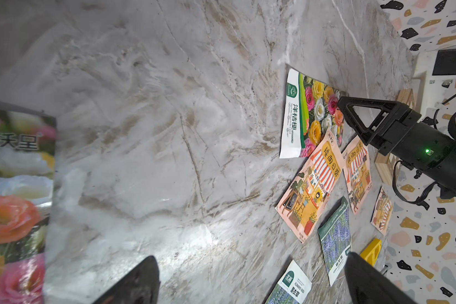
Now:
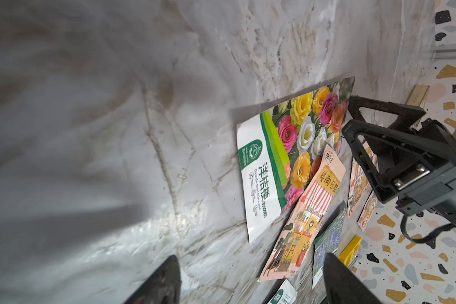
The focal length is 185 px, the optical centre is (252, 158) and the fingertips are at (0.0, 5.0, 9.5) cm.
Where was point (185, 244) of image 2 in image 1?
[207, 207]
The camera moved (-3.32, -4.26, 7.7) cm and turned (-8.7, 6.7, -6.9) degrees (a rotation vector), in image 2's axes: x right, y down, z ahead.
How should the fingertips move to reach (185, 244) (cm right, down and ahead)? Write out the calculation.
In image 1: (207, 207)
Lens distortion: small
Corrected for the turn = (207, 207) rotated by (8.7, -6.7, 6.9) degrees = (181, 172)
Shift in y = 172 − 244 = -72 px
Pixels from centre = 172 − 158 = 14 px
Depth = (focal length × move down − pixels from centre × move ahead) / shift = (185 × (-4.26) − 14 × 7.7) / (-72) = (-788.1 − 107.8) / (-72) = -895.9 / (-72) = 12.4 cm
Right of the camera ≈ -4.5 cm
Down from the camera ≈ 5.4 cm
From the fingertips = (right, down, depth) − fingertips = (-4.5, 5.4, 12.4) − (0.0, 5.0, 9.5) = (-4.5, 0.4, 2.9) cm
If I closed now, would that point be between the fingertips? no
